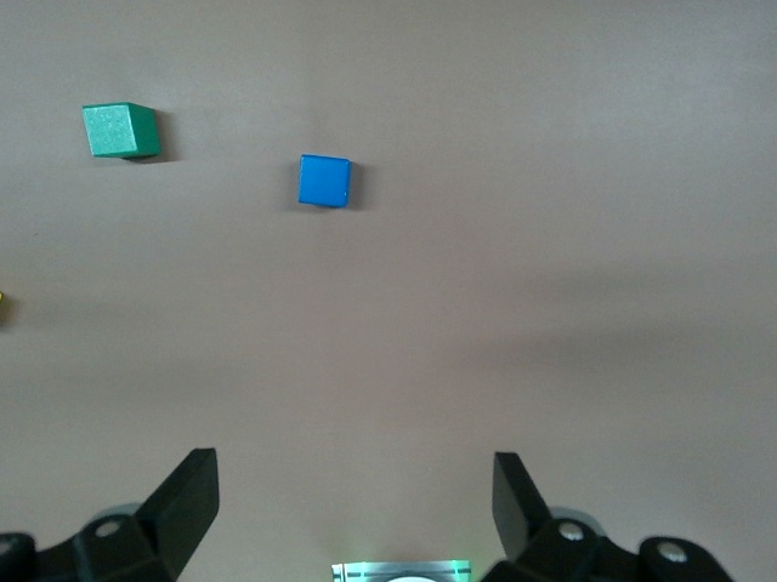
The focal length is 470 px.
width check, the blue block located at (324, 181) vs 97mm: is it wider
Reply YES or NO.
NO.
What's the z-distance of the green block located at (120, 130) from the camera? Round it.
Estimated at 47cm.
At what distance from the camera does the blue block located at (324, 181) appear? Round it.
Somewhere near 48cm.
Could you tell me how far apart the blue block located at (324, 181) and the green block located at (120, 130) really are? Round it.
Estimated: 21cm.
